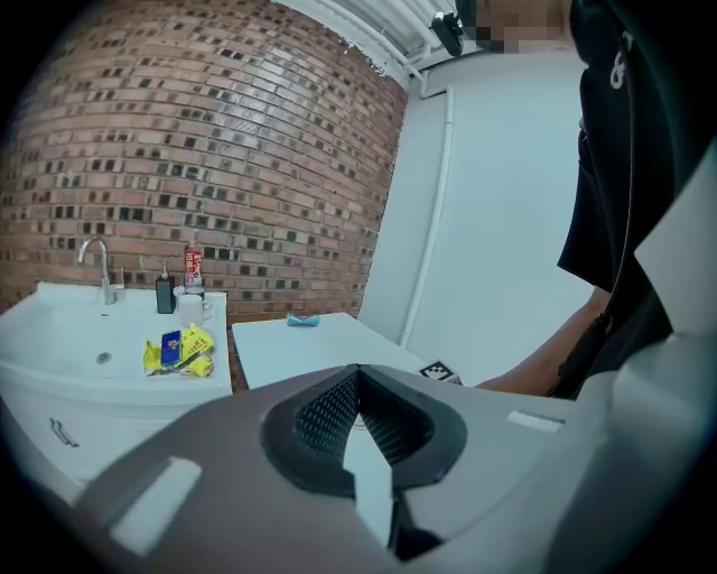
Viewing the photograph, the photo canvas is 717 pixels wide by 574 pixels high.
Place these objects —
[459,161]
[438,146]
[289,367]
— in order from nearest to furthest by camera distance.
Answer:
[289,367] → [459,161] → [438,146]

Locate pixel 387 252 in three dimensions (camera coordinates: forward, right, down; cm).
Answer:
(107.5, 17.6, -19.9)

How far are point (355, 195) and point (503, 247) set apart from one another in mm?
806

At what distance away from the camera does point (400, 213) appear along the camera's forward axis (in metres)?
1.01

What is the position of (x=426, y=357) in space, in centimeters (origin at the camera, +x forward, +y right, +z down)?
(84.0, 36.0, 39.9)

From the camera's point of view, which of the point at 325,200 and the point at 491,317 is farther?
the point at 325,200

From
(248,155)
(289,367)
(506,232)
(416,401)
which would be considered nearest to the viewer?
(416,401)

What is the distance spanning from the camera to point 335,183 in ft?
2.69

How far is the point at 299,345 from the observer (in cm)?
56.8

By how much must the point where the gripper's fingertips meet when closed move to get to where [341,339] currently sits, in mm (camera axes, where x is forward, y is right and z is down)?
(583, -87, 183)

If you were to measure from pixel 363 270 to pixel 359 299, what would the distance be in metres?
0.21

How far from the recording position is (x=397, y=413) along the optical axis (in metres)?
0.07

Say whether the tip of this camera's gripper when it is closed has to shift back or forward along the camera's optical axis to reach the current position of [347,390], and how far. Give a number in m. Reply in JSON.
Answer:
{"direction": "back", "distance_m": 0.020}

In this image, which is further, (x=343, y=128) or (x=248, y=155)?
(x=343, y=128)

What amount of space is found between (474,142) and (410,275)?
827 mm

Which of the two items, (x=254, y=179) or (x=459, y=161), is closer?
(x=254, y=179)

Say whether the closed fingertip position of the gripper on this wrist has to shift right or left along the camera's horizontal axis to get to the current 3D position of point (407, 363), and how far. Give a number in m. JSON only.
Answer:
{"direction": "right", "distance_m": 0.180}

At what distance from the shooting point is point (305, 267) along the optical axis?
86.1 centimetres

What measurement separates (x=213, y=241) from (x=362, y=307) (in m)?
0.97

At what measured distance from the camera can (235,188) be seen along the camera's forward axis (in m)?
0.54

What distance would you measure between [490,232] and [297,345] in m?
0.93

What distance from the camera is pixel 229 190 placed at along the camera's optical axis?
0.53m

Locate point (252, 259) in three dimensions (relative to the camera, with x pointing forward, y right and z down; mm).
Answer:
(677, -476, -107)

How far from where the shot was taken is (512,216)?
21.92 inches

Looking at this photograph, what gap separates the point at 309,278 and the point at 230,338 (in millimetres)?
511

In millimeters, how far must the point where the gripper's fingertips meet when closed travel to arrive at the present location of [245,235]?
761

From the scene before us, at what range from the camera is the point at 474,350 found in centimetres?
66.5
